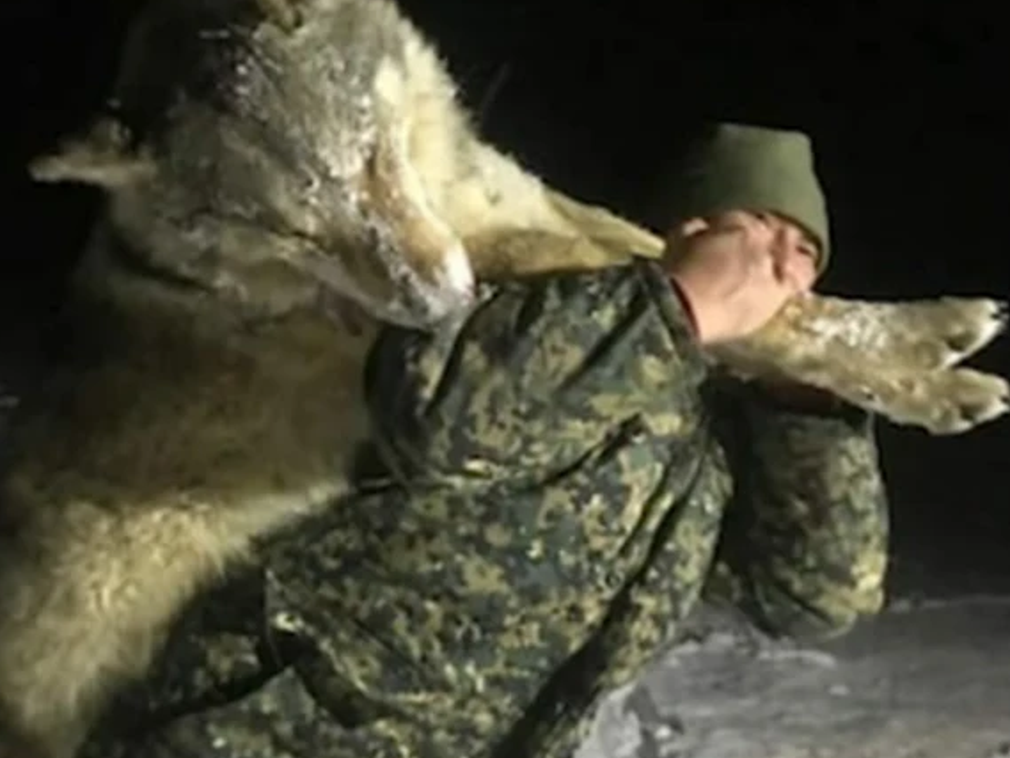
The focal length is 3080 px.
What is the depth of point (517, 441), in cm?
361.2
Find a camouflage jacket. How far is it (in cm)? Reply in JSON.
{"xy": [481, 611], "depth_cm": 361.5}
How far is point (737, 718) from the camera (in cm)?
374.8
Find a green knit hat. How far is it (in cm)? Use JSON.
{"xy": [751, 181], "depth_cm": 375.0}
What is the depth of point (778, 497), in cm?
374.0
